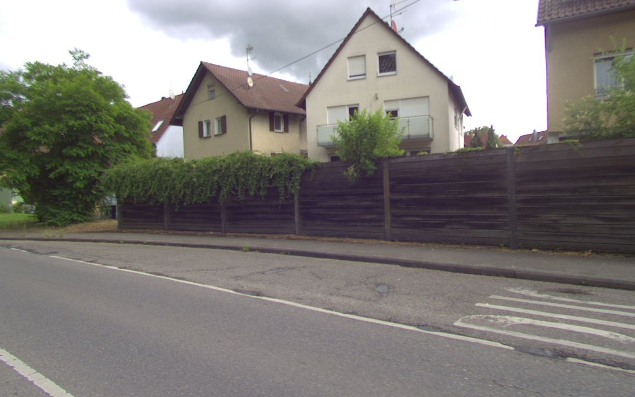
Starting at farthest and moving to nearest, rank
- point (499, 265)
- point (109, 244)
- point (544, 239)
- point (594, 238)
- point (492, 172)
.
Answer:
point (109, 244)
point (492, 172)
point (544, 239)
point (594, 238)
point (499, 265)

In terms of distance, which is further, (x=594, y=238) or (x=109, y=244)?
(x=109, y=244)

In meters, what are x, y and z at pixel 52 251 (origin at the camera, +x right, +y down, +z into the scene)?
(-8.02, 1.55, 13.77)

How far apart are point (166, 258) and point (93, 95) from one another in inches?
383

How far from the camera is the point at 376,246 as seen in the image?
10390 millimetres

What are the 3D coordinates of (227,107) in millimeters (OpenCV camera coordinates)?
(-5896, -5810, 29768)

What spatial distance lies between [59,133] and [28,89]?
3.85m

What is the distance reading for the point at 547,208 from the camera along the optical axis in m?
8.72

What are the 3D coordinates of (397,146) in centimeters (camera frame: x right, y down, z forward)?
(199, -125, 1116)

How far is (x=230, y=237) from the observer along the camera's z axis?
13.6 meters

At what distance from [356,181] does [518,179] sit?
4.01m

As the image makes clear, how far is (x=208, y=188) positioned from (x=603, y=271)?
11.1 m

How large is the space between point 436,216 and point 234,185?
645cm

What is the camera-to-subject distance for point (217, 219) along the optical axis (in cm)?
1490

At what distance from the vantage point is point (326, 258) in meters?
9.69

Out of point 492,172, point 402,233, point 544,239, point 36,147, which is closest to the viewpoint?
point 544,239

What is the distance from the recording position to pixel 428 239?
10.5m

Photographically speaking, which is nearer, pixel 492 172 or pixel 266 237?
pixel 492 172

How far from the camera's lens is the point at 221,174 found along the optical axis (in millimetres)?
14044

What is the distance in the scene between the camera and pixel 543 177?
28.7ft

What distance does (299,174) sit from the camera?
12665mm

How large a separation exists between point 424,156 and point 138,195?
11373 millimetres
